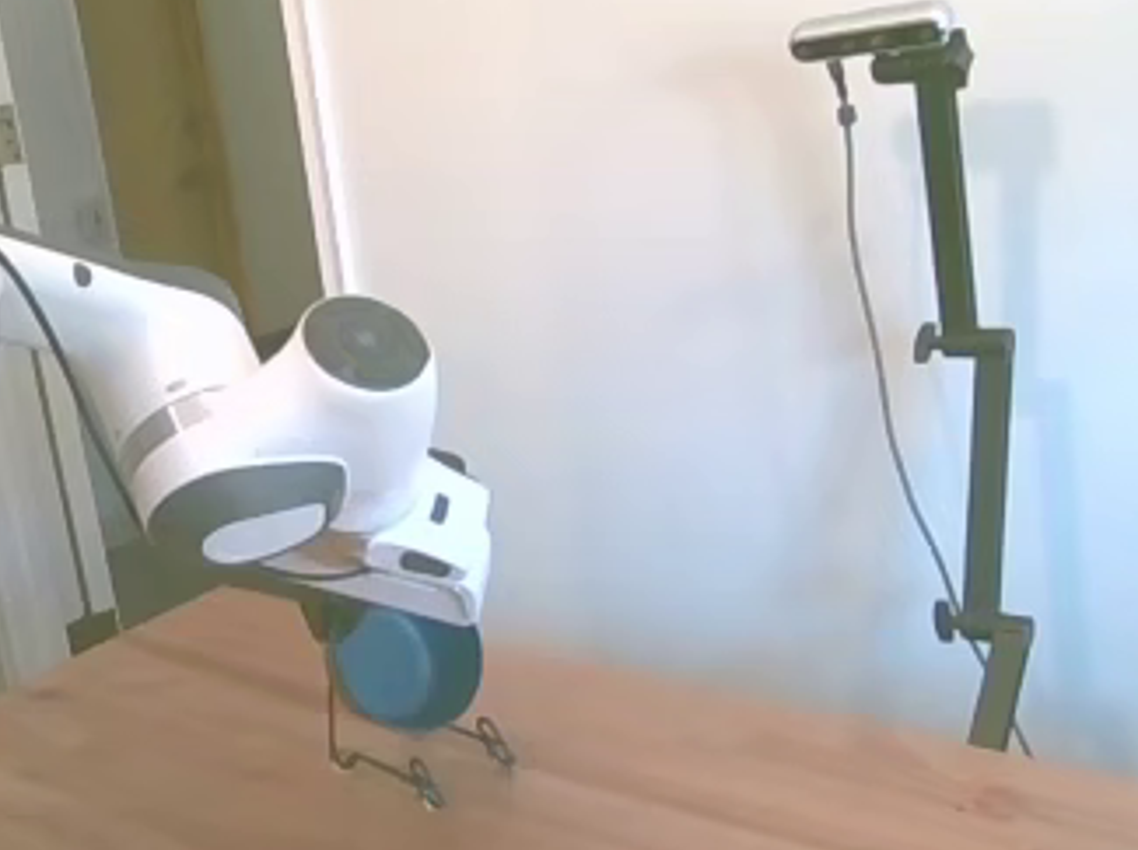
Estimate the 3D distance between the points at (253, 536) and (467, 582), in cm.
17.2
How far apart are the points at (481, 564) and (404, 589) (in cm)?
5.9
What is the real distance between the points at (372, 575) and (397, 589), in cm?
2.0
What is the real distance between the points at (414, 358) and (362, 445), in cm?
5.5
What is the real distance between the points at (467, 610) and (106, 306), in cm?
30.9
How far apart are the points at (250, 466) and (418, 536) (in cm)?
15.1
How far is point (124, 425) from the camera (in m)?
0.742
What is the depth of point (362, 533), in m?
0.814
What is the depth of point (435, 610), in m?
0.909
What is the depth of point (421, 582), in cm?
88.7
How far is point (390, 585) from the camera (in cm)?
89.9
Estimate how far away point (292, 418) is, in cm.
71.7
